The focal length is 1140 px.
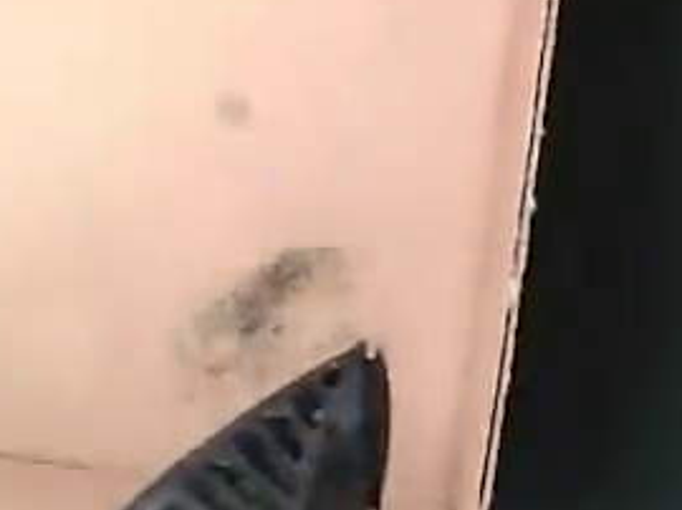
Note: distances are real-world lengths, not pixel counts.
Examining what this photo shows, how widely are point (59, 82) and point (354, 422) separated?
0.125m

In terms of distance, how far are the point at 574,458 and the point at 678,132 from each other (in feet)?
0.207

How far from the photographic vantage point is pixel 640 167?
207 millimetres

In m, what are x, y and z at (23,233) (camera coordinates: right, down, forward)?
(-0.058, -0.004, 0.221)

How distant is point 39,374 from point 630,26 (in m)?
0.127

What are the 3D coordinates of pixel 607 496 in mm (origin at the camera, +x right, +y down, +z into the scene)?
(48, 44, 203)

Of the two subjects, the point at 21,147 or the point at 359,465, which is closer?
the point at 359,465

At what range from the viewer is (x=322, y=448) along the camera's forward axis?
0.383 ft

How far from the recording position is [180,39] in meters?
0.220

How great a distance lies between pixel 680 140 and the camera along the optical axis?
8.12 inches

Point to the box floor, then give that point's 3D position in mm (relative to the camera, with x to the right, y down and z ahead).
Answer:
(69,71), at (-50, -34, 223)

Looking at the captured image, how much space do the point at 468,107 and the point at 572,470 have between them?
0.069 meters

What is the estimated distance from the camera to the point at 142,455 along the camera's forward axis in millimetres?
215

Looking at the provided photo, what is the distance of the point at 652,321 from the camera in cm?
20.4

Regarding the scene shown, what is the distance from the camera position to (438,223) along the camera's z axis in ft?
0.691

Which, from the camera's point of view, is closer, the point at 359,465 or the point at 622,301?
the point at 359,465

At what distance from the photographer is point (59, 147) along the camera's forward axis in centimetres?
22.2
